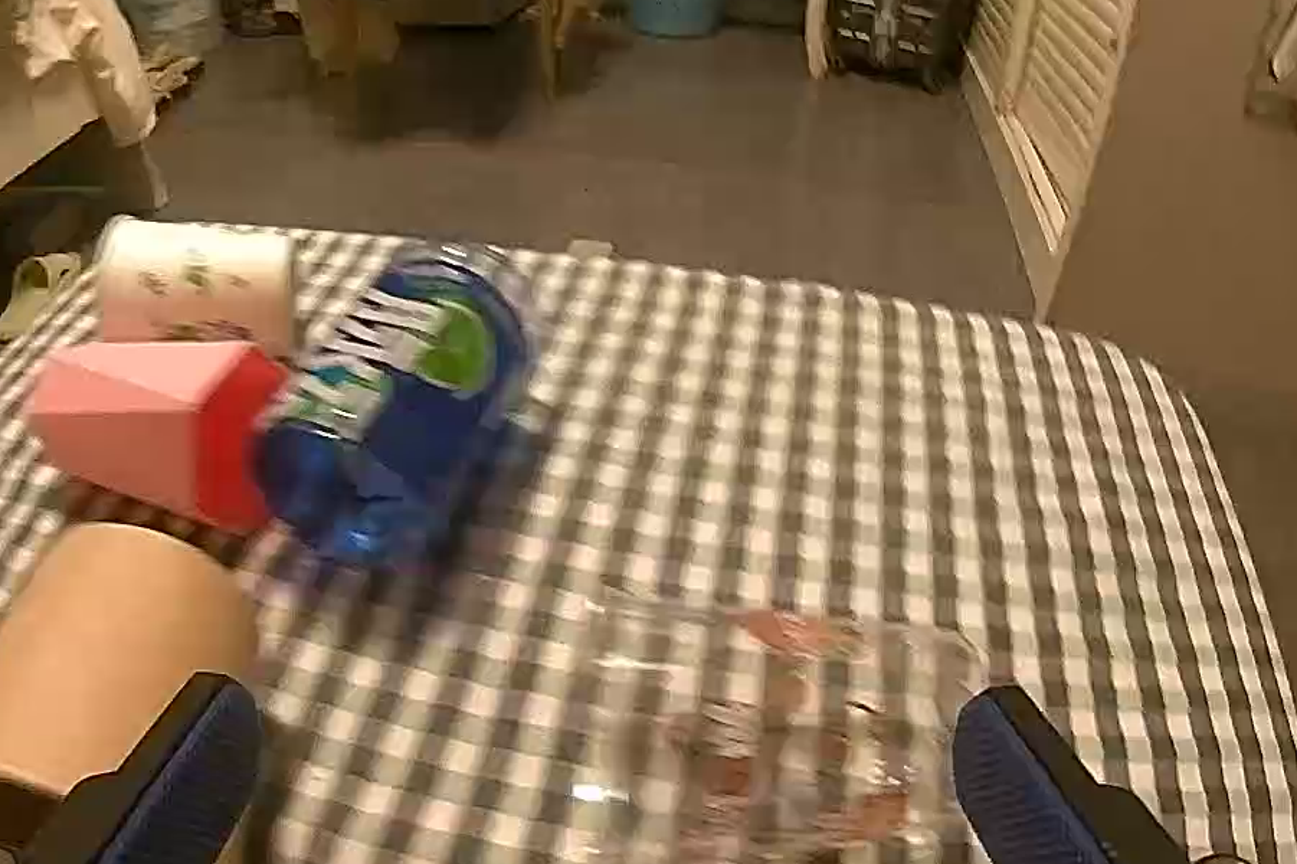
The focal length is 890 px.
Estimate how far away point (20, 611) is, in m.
0.18
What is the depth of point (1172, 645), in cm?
26.8
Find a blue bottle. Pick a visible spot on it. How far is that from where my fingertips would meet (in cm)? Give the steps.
Where the fingertips would meet: at (619, 680), depth: about 12.9 cm
Blue bottle: at (382, 426), depth: about 25.4 cm
Forward = object depth - fingertip depth = 25.4 - 12.9 = 12.5 cm
Right of the fingertips: about -6.8 cm
Down from the fingertips: about -3.9 cm
Straight-line distance = sqrt(forward^2 + right^2 + down^2) = sqrt(12.5^2 + (-6.8)^2 + (-3.9)^2) = 14.8 cm
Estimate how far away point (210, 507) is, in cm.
27.6
